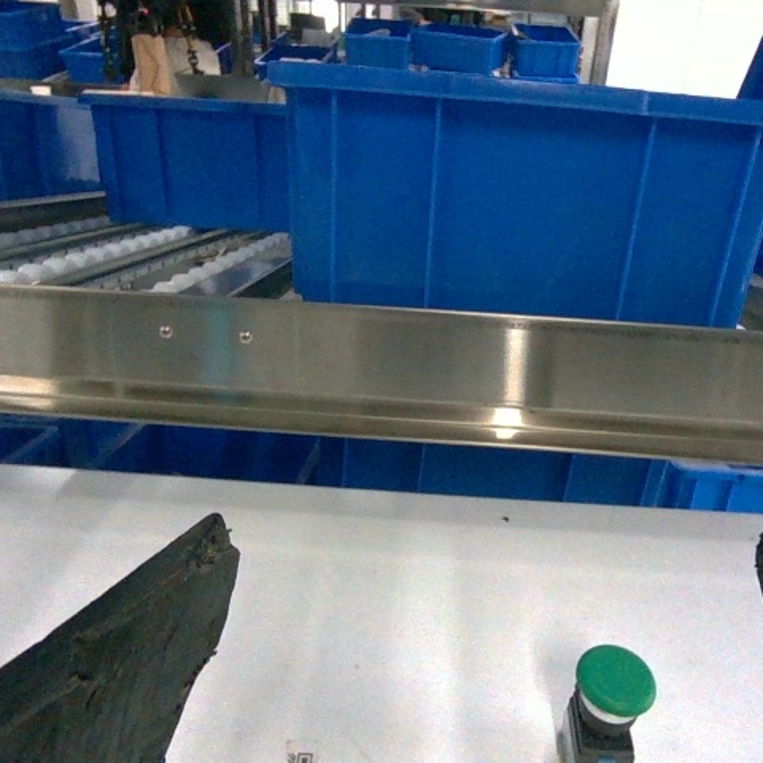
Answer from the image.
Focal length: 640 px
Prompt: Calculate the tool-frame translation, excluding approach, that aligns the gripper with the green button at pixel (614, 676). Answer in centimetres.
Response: right by 7.5 cm, then down by 20.2 cm

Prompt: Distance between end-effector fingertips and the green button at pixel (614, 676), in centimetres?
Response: ~24.9 cm

